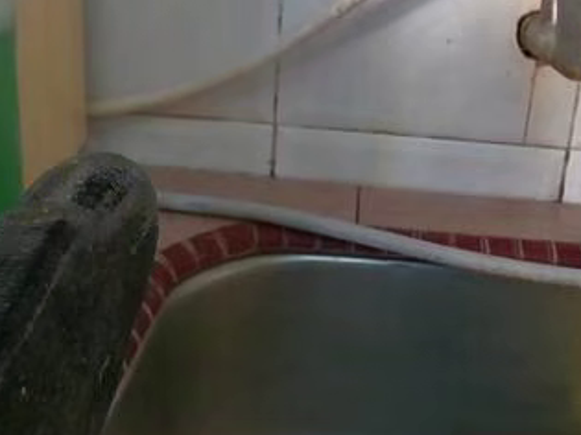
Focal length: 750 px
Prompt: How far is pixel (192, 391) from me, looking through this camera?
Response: It's roughly 0.39 metres from the lens.

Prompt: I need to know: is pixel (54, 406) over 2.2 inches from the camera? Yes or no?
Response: Yes.

